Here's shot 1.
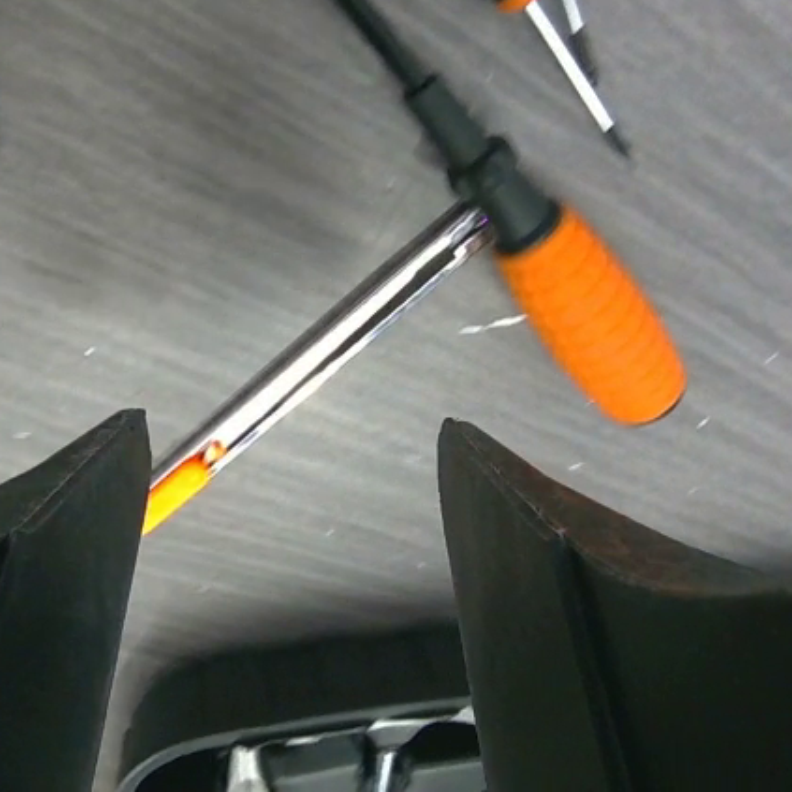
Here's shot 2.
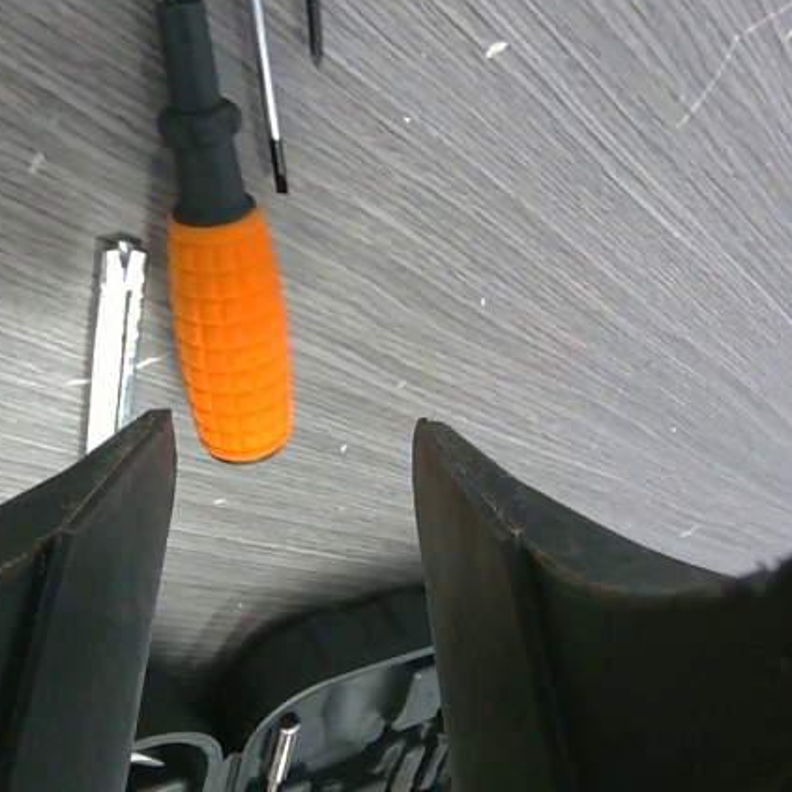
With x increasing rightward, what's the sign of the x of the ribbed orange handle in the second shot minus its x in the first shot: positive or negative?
Negative.
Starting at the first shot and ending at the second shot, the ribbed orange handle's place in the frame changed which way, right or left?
Left.
